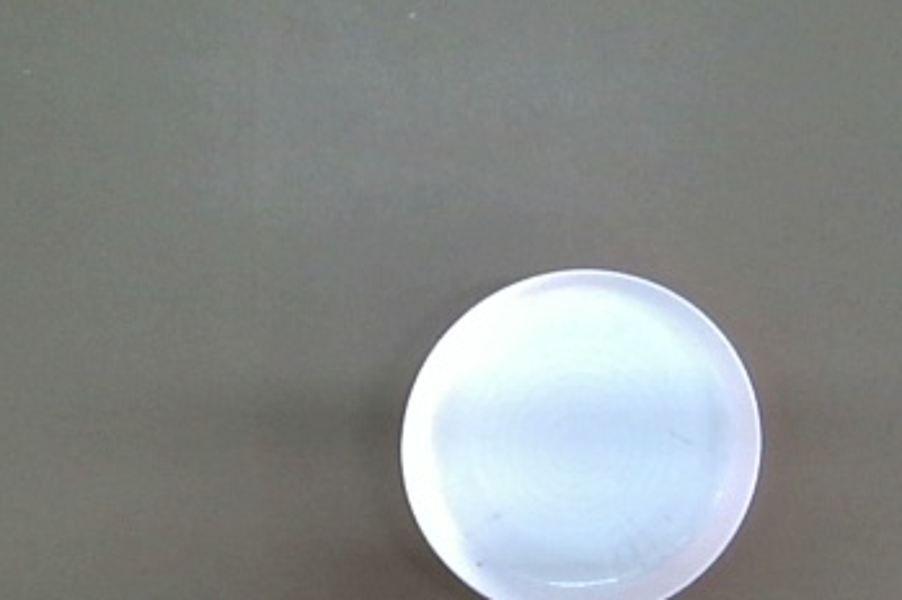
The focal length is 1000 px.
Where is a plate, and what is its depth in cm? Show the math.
Location: (580, 443)
Opposite edges: (455, 572), (707, 319)
Size in pixels = √((707 - 455)² + (572 - 319)²) = 357 px
Physical size ≈ 18.5 cm
Depth = focal length × physical size / size in pixels = 1000 × 18.5 / 357 = 51.8 cm
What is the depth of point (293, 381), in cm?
52.6
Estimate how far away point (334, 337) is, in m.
0.52
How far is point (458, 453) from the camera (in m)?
0.53
